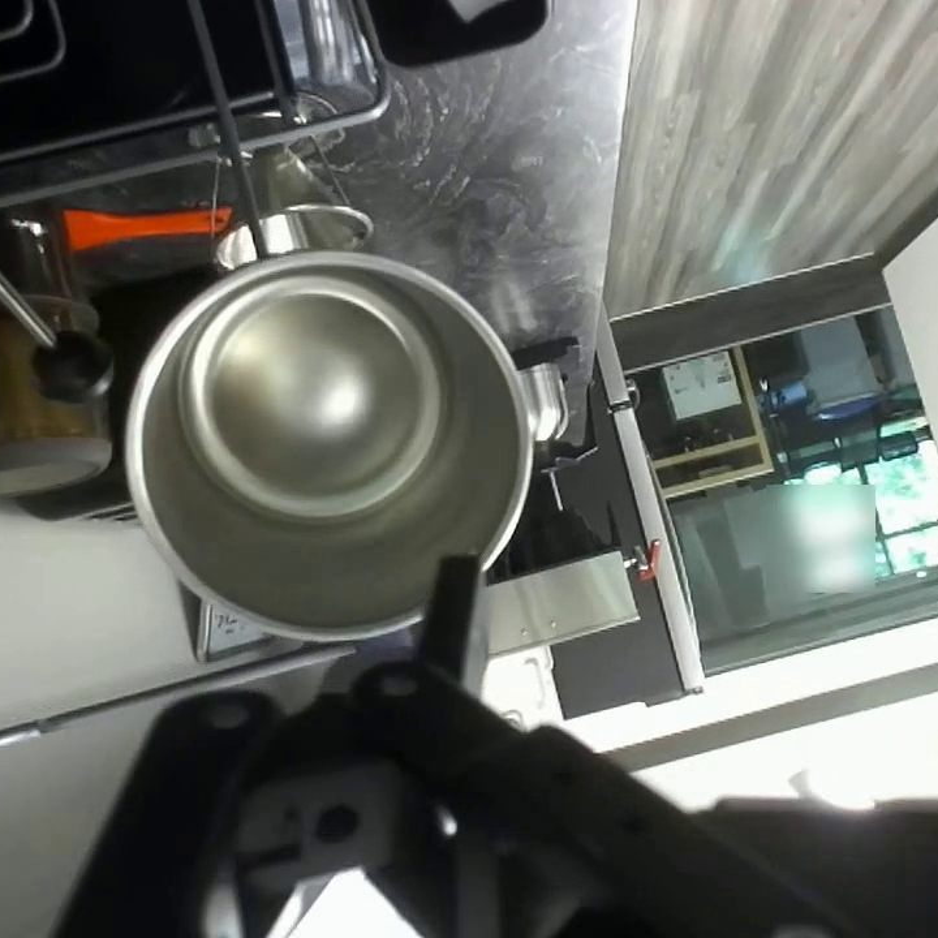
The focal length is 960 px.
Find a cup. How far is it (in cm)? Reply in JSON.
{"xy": [317, 443], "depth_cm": 27.7}
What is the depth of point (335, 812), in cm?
11.3
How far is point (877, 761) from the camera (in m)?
4.72
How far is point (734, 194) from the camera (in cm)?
396.7
